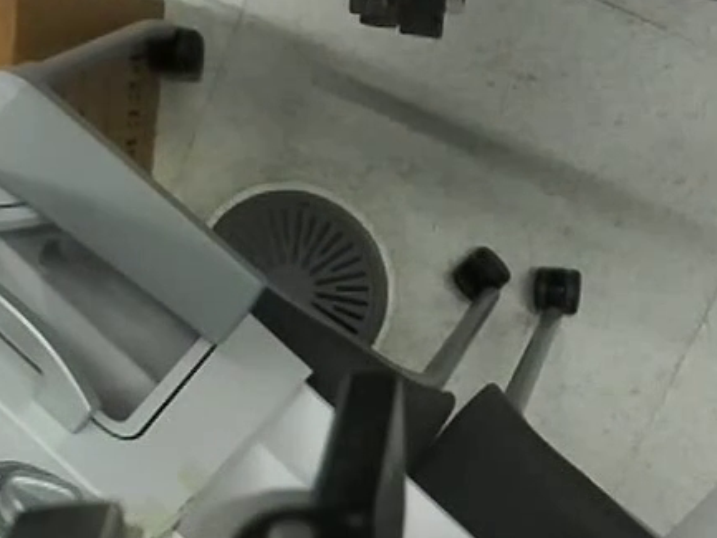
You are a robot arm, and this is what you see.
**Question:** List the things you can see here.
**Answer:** pale floor, round slotted cover, grey legs with black ends, brown box, white and grey equipment

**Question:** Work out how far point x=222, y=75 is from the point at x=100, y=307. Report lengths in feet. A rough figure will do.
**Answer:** 2 feet

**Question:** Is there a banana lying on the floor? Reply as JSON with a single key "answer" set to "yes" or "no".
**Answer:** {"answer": "no"}

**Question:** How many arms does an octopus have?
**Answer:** eight

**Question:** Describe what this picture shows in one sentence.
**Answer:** A view looking down at a pale floor with a round, dark slotted cover, grey legs ending in black feet or wheels, part of a brown box, and a white and grey piece of equipment on the left.

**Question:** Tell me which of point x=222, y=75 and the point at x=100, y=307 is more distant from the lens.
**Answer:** point x=222, y=75

